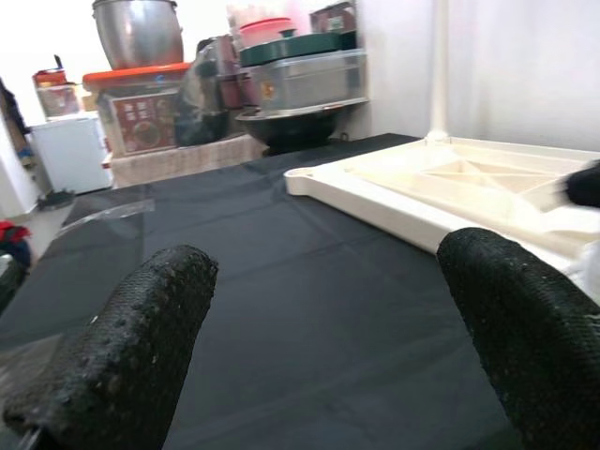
is the point at column 301, row 53 closer than 430 millimetres to the camera
Nope

is the point at column 213, row 82 closer than 3300 millimetres to the camera
Yep

is the point at column 398, row 412 closer than 290 millimetres to the camera
Yep

is the point at column 273, row 297 closer than 200 millimetres to the camera
Nope

is the point at column 168, row 90 closer than 1600 millimetres to the camera
Yep

